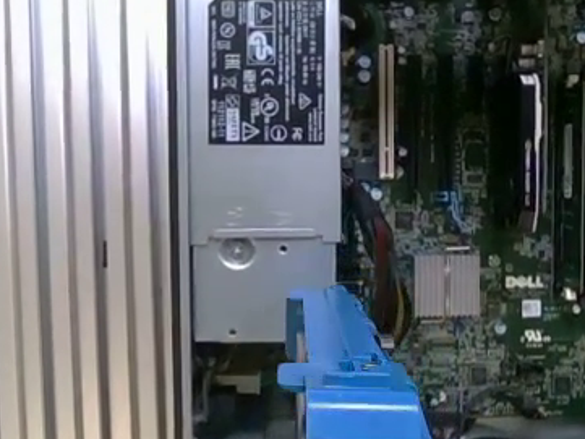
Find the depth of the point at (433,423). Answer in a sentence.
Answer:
Relative to the camera, the point at (433,423) sits at a depth of 434 mm.
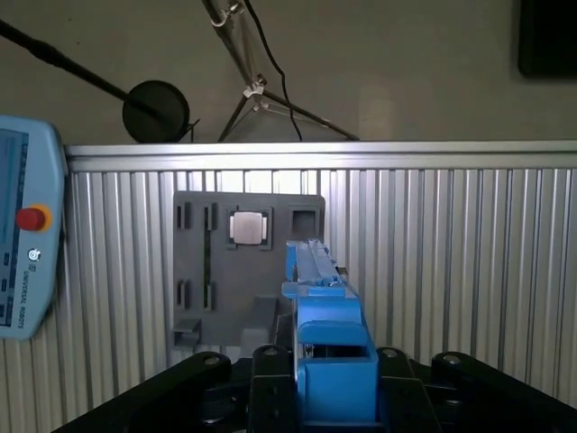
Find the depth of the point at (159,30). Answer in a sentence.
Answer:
Relative to the camera, the point at (159,30) sits at a depth of 1286 mm.
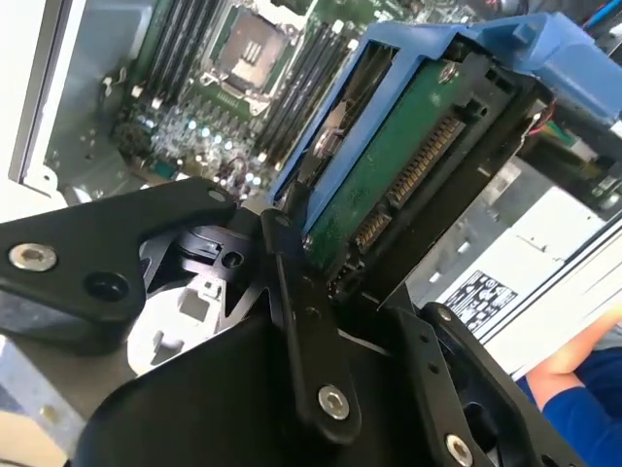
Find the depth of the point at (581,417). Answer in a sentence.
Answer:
Relative to the camera, the point at (581,417) sits at a depth of 765 mm.
